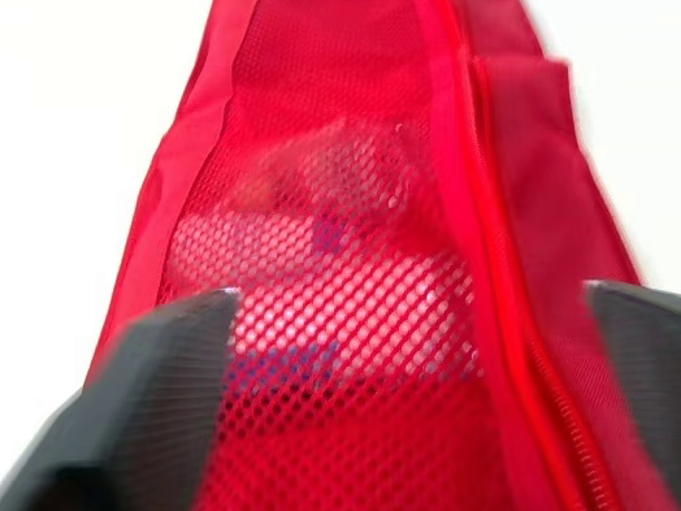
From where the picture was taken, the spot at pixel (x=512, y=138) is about 17.5 centimetres away.
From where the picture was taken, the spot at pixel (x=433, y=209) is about 14.6 centimetres away.
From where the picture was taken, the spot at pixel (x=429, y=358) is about 12.1 centimetres away.
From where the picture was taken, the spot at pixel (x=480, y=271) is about 13.3 centimetres away.
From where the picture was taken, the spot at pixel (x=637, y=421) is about 8.2 centimetres away.
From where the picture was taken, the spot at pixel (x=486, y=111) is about 17.3 centimetres away.
